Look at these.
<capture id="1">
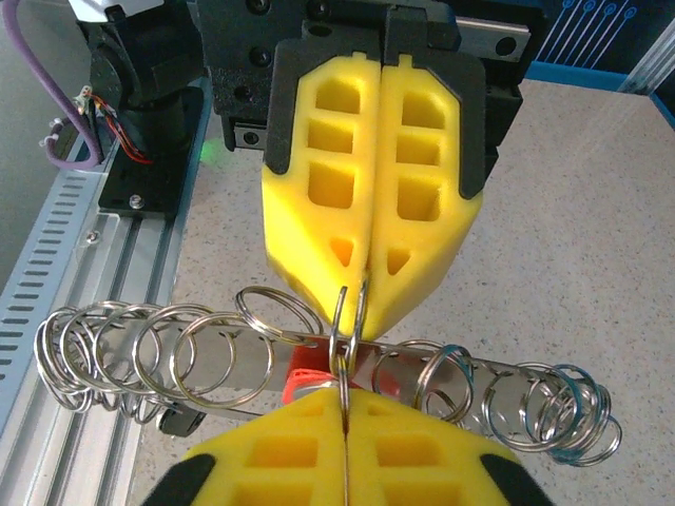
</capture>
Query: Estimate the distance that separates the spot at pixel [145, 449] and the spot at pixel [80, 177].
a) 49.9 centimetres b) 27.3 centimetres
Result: b)
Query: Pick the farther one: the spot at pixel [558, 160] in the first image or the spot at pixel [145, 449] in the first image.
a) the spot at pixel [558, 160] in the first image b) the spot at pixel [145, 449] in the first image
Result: a)
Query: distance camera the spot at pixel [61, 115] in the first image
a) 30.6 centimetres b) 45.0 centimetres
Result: b)
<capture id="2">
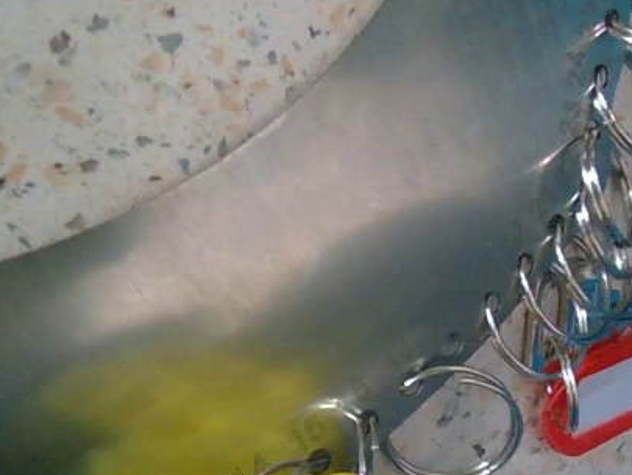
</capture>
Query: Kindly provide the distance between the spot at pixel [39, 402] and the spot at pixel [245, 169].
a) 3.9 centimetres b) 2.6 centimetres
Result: a)
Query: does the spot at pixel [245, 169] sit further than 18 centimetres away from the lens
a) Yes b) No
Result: b)
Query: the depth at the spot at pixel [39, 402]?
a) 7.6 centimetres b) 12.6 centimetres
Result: a)
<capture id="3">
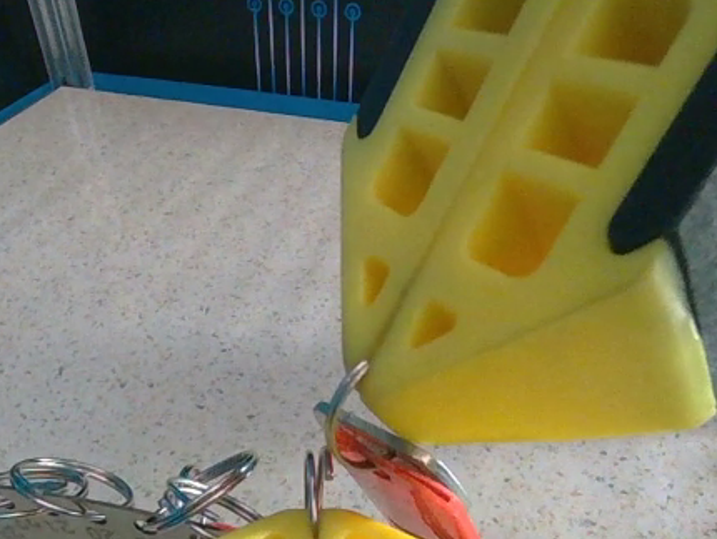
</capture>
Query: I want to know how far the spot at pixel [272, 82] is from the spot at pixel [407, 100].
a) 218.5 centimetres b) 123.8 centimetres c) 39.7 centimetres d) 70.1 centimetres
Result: d)
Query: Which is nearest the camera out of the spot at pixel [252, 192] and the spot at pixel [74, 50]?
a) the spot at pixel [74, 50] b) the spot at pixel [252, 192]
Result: b)
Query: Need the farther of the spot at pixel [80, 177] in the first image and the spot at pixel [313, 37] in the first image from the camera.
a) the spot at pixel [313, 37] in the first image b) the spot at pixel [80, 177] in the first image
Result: b)
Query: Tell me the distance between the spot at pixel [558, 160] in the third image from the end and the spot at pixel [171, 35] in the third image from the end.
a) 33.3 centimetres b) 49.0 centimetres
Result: b)
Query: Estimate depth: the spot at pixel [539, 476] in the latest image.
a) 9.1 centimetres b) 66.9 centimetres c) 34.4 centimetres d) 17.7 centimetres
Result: c)
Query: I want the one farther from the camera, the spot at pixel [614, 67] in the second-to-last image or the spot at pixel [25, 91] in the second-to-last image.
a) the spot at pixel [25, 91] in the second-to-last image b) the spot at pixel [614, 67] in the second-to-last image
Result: b)
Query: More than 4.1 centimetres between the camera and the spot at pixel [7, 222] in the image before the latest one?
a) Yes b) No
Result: a)
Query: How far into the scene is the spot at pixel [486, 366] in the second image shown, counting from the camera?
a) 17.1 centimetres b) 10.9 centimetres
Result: b)
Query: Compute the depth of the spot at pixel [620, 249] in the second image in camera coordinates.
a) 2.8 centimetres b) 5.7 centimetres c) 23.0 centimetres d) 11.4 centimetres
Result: d)
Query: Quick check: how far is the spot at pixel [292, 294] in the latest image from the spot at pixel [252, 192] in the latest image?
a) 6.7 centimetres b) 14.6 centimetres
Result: b)
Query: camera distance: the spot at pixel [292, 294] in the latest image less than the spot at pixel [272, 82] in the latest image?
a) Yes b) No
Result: a)
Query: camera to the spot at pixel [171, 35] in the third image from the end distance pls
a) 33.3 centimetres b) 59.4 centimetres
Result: a)
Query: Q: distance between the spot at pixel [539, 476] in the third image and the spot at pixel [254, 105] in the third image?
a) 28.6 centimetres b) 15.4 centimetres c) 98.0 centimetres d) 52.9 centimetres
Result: d)
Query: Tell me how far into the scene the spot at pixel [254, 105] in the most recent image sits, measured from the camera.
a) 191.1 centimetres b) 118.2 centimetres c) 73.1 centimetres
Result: c)
